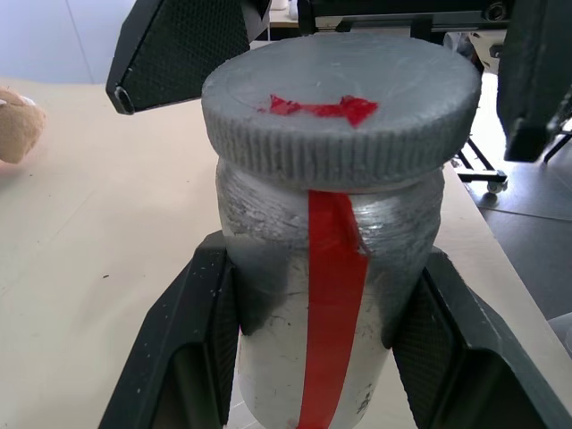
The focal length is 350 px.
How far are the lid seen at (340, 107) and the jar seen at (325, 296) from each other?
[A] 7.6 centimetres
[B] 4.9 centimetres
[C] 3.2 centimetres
[C]
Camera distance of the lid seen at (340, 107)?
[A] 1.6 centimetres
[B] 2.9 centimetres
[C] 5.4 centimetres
[C]
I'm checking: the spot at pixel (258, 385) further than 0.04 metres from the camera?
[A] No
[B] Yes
[B]
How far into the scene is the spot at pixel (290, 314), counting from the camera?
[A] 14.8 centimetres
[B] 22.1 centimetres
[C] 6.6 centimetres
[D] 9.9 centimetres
[C]
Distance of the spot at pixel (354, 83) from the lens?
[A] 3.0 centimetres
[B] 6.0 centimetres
[B]
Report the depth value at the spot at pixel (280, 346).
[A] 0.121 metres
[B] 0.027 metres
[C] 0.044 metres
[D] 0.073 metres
[D]
